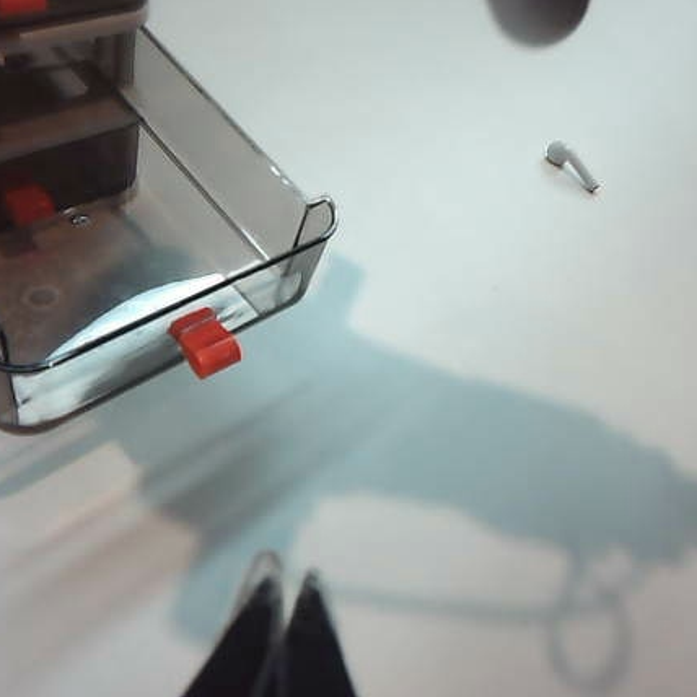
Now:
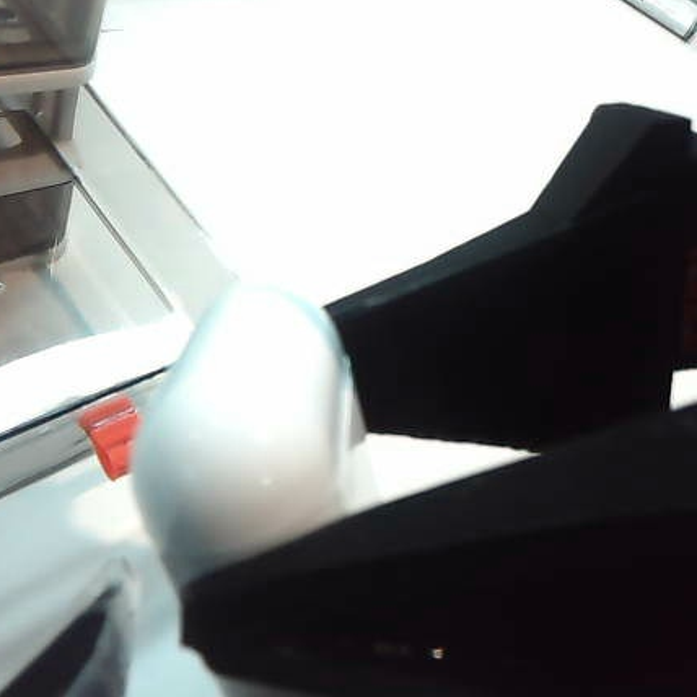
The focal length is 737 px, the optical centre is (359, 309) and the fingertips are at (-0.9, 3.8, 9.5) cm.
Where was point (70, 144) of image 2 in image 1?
[133, 87]
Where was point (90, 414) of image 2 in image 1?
[177, 322]
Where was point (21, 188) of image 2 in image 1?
[93, 132]
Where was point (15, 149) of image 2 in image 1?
[82, 97]
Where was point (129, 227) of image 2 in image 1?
[194, 161]
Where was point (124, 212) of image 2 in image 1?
[189, 148]
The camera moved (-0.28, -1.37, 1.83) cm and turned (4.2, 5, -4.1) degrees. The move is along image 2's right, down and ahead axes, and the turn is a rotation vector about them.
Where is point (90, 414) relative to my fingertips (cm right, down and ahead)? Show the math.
Match in image 1: (177, 322)
Lens distortion: small
Corrected for the turn = (177, 322) rotated by (-4.2, -5, 4.1) degrees = (104, 361)
Parallax in y = 361 - 414 = -53 px
Pixels from centre = 361 - 309 = 52 px
Depth = (focal length * move down - pixels from centre * move ahead) / parallax = (737 * (-1.37) - 52 * 1.83) / (-53) = (-1009.69 - 95.16) / (-53) = -1104.85 / (-53) = 20.8 cm
Right of the camera = (x - centre x) * depth / focal length = (90 - 359) * 20.8 / 737 = -7.6 cm
Down from the camera = (y - centre y) * depth / focal length = (414 - 309) * 20.8 / 737 = 3.0 cm
From the fingertips = (right, down, depth) - fingertips = (-7.6, 3.0, 20.8) - (-0.9, 3.8, 9.5) = (-6.7, -0.8, 11.3) cm
Between the fingers? no
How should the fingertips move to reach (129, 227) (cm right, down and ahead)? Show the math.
Match in image 1: (194, 161)
Lens distortion: small
Corrected for the turn = (194, 161) rotated by (-4.2, -5, 4.1) degrees = (137, 200)
Parallax in y = 200 - 227 = -27 px
Pixels from centre = 200 - 309 = -109 px
Depth = (focal length * move down - pixels from centre * move ahead) / parallax = (737 * (-1.37) - (-109) * 1.83) / (-27) = (-1009.69 - (-199.47)) / (-27) = -810.22 / (-27) = 30.0 cm
Right of the camera = (x - centre x) * depth / focal length = (129 - 359) * 30.0 / 737 = -9.4 cm
Down from the camera = (y - centre y) * depth / focal length = (227 - 309) * 30.0 / 737 = -3.3 cm
From the fingertips = (right, down, depth) - fingertips = (-9.4, -3.3, 30.0) - (-0.9, 3.8, 9.5) = (-8.5, -7.1, 20.5) cm
Between the fingers? no
